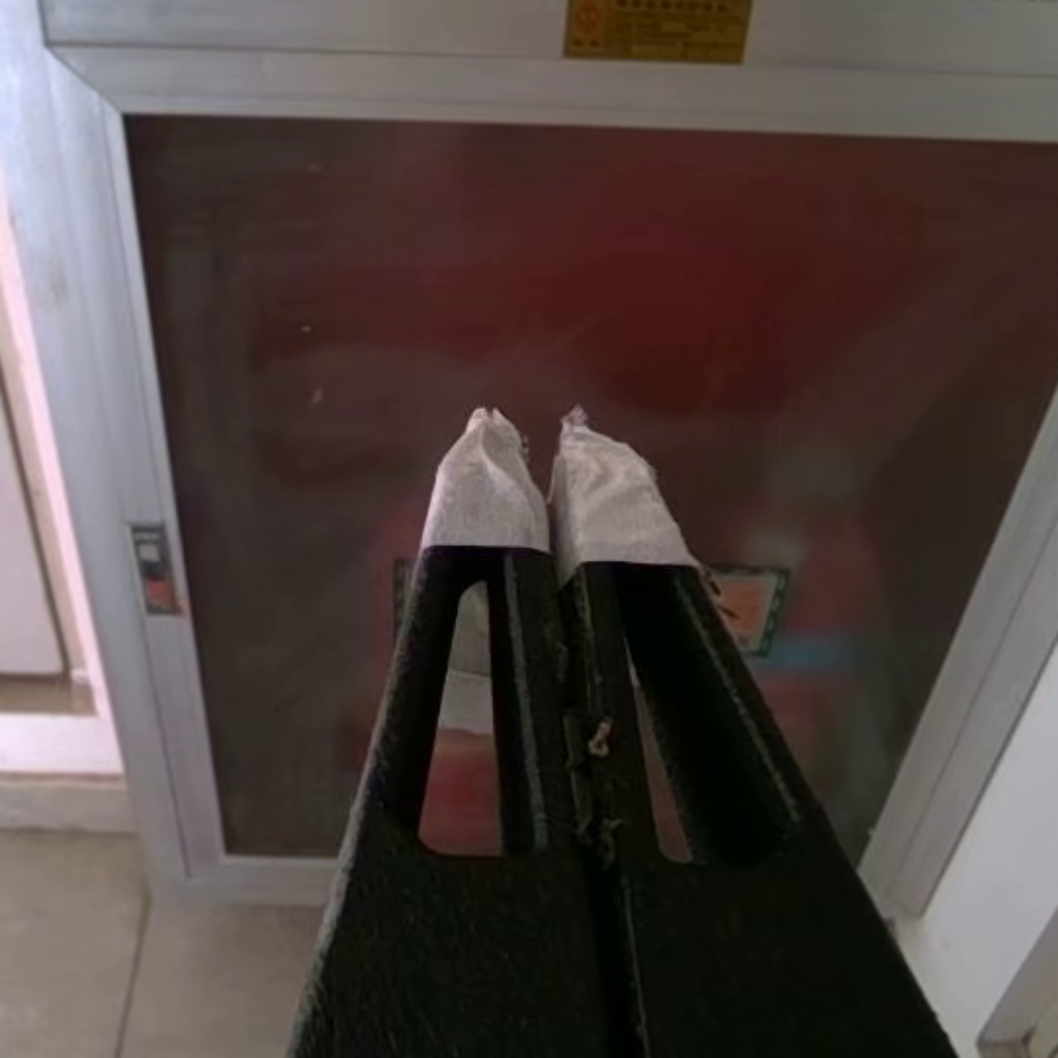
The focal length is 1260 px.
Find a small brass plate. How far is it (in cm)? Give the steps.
Location: (656, 24)
Opposite edges: (566, 23), (748, 29)
Apparent span = √((748 - 566)² + (29 - 23)²) = 182 px
Real span ≈ 9.0 cm
Depth = focal length · real span / apparent span = 1260 · 9.0 / 182 = 62.3 cm
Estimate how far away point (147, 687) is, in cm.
95.8
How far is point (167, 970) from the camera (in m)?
1.26
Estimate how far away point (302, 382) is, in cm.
77.8
